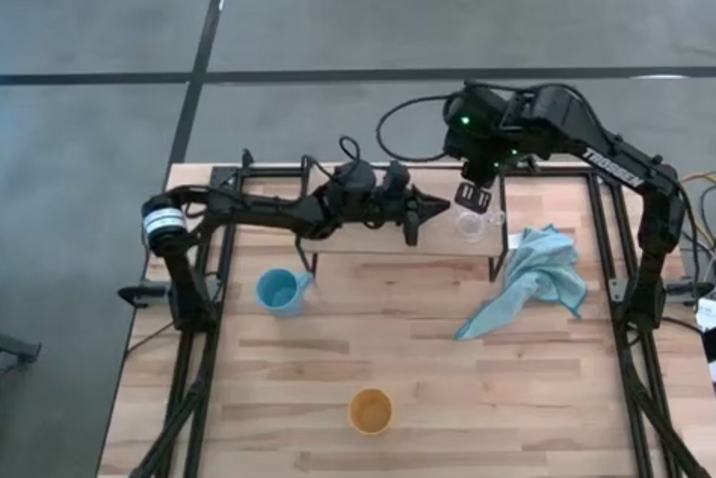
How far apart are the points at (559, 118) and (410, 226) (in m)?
0.312
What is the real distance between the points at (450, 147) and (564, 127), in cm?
18.5
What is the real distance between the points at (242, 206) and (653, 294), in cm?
72.9
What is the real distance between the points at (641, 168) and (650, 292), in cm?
33.3
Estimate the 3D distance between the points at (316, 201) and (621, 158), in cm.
49.6
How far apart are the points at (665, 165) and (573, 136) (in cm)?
14.8
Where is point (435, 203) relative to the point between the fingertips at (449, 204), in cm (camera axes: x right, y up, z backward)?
-2.7, 0.1, 1.9
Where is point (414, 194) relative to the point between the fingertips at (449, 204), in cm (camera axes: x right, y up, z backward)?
-6.7, 1.9, 1.5
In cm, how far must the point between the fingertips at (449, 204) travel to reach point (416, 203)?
7.7
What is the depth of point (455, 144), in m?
0.731
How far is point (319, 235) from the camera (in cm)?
85.5
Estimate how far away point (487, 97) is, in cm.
64.6
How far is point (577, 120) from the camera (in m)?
0.619
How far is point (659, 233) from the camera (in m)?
0.684
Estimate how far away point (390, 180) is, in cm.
85.2
